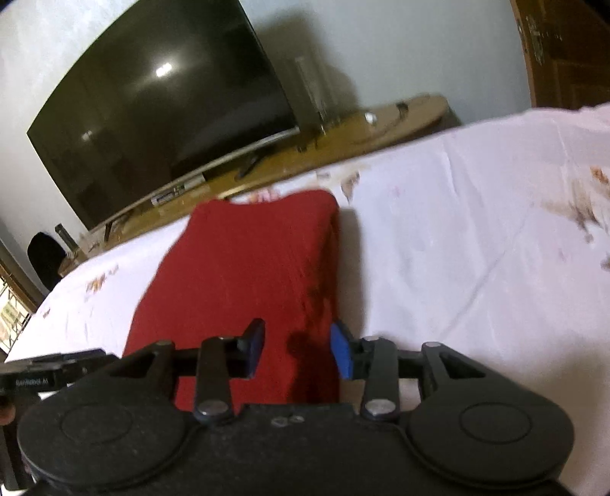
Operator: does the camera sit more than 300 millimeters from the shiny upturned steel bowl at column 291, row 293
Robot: shiny upturned steel bowl not visible
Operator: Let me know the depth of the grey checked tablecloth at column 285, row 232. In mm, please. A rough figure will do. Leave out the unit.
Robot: no grey checked tablecloth in view
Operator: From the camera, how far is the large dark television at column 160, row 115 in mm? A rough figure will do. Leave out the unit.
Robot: 813
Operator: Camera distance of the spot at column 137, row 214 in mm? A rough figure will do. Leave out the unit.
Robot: 1179
